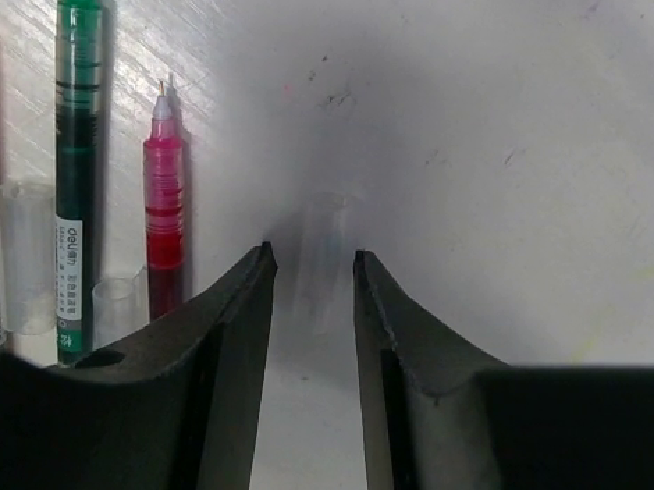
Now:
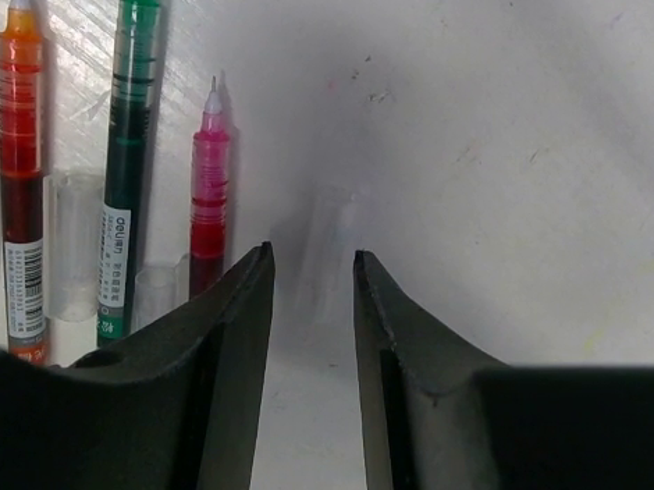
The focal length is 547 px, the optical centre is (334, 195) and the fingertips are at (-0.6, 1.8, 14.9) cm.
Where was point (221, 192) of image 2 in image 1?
[176, 201]
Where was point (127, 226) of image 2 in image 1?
[79, 237]
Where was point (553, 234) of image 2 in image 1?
[535, 240]
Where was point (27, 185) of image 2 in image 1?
out of view
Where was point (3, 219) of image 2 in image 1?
out of view
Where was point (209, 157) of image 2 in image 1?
[160, 165]
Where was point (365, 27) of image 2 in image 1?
[319, 25]
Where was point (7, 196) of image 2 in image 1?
out of view
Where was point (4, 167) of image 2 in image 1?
out of view
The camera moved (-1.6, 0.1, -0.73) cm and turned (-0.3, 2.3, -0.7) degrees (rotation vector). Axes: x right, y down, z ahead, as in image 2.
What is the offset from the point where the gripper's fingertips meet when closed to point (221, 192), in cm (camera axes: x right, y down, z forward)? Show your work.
Match in image 1: (176, 201)
Lens distortion: small
Without the rotation = (176, 201) rotated by (0.3, -2.3, 0.7) degrees = (152, 196)
Shift in x = 152 - 221 = -69 px
Pixels from centre = 152 - 334 = -182 px
Depth = (focal length · move right - pixels from centre · move ahead) / shift = (547 · (-1.6) - (-182) · (-0.73)) / (-69) = (-875.2 - 132.86) / (-69) = -1008.06 / (-69) = 14.6 cm
Right of the camera = (x - centre x) · depth / focal length = (221 - 334) · 14.6 / 547 = -3.0 cm
Down from the camera = (y - centre y) · depth / focal length = (192 - 195) · 14.6 / 547 = -0.1 cm
From the fingertips = (right, down, depth) - fingertips = (-3.0, -0.1, 14.6) - (-0.6, 1.8, 14.9) = (-2.4, -1.9, -0.3) cm
Between the fingers? maybe
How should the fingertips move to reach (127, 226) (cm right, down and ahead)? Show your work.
Match in image 1: (79, 237)
Lens distortion: small
Without the rotation = (79, 237) rotated by (0.3, -2.3, 0.7) degrees = (51, 232)
Shift in x = 51 - 127 = -76 px
Pixels from centre = 51 - 334 = -283 px
Depth = (focal length · move right - pixels from centre · move ahead) / shift = (547 · (-1.6) - (-283) · (-0.73)) / (-76) = (-875.2 - 206.59) / (-76) = -1081.79 / (-76) = 14.2 cm
Right of the camera = (x - centre x) · depth / focal length = (127 - 334) · 14.2 / 547 = -5.4 cm
Down from the camera = (y - centre y) · depth / focal length = (226 - 195) · 14.2 / 547 = 0.8 cm
From the fingertips = (right, down, depth) - fingertips = (-5.4, 0.8, 14.2) - (-0.6, 1.8, 14.9) = (-4.8, -1.0, -0.7) cm
Between the fingers? maybe
